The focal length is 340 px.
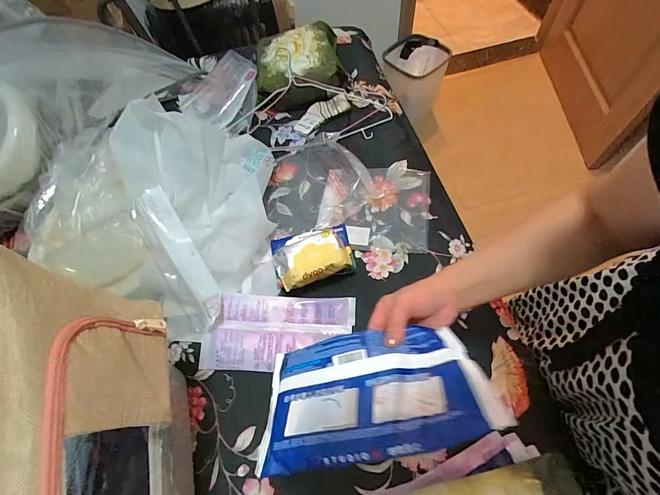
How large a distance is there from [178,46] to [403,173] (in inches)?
35.07

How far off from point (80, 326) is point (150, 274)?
346mm

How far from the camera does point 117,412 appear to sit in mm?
269

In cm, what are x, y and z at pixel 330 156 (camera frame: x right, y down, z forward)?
(0.0, -20.9, 78.0)

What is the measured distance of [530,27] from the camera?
2139 mm

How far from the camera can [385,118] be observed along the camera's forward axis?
0.83m

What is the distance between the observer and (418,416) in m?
0.31

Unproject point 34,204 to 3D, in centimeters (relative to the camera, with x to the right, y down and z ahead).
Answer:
(-55.3, -8.1, 64.1)

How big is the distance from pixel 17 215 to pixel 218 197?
1.439ft

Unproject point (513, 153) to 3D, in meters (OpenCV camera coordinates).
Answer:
(0.903, -0.463, 1.659)

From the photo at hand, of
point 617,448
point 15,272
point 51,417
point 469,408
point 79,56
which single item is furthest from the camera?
point 79,56

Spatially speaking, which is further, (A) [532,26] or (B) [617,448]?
(A) [532,26]

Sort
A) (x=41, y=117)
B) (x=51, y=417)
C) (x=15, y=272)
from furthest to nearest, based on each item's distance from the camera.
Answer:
(x=41, y=117), (x=15, y=272), (x=51, y=417)

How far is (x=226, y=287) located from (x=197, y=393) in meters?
0.19

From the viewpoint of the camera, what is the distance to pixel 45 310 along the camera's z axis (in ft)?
0.83

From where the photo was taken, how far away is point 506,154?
5.425 feet

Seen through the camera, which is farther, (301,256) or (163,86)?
(163,86)

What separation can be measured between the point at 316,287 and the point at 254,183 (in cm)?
24.3

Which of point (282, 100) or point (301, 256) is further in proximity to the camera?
point (282, 100)

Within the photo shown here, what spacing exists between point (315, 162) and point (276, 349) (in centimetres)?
43.0

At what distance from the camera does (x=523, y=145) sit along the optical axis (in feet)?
5.50

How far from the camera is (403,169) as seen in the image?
28.87 inches

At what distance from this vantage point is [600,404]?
0.42m
